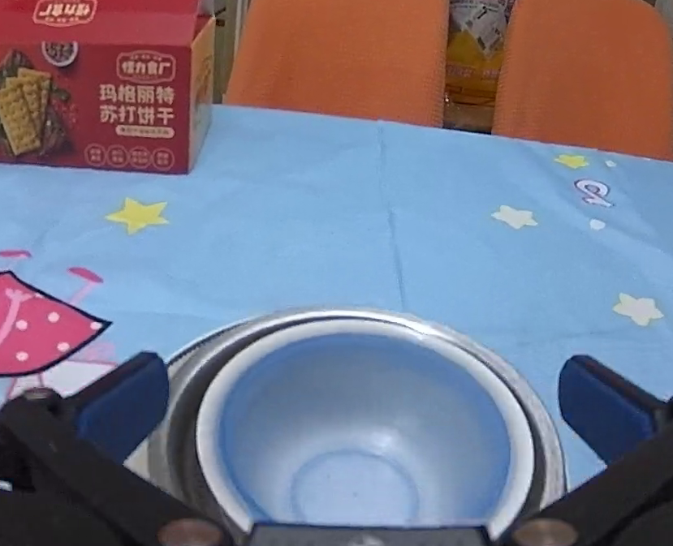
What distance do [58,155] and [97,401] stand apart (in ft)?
1.38

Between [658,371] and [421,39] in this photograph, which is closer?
[658,371]

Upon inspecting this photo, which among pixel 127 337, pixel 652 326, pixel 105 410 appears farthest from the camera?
pixel 652 326

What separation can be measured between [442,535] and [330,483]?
191mm

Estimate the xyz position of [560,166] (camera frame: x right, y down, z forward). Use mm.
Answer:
(227, -106, 578)

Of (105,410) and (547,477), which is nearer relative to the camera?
(105,410)

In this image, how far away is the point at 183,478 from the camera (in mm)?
184

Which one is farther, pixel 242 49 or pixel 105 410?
pixel 242 49

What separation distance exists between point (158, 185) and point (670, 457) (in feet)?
1.46

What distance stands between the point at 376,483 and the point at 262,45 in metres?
0.89

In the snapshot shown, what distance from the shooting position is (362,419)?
0.817 feet

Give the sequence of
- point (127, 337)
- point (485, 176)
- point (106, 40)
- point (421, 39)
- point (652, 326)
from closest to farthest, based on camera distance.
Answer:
point (127, 337) < point (652, 326) < point (106, 40) < point (485, 176) < point (421, 39)

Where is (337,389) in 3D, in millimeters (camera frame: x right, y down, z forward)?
(0, 48, 245)

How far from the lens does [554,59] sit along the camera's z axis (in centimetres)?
98.6

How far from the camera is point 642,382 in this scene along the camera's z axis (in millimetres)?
323

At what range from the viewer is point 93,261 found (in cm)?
37.2

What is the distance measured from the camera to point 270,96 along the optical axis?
1009mm

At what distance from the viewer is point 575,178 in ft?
1.82

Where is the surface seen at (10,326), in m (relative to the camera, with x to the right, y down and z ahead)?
(-0.184, 0.034, 0.305)

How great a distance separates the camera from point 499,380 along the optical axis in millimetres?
230

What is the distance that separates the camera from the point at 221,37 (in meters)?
1.48

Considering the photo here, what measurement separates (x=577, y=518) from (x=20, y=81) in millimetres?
497

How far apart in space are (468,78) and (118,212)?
1088 mm
